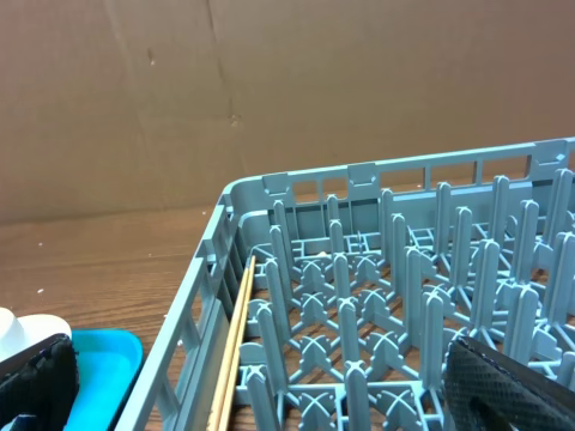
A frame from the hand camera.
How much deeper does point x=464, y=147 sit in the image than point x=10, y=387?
approx. 51.4 centimetres

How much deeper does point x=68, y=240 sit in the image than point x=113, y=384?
approx. 28.0 centimetres

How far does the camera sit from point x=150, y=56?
approx. 54.2 centimetres

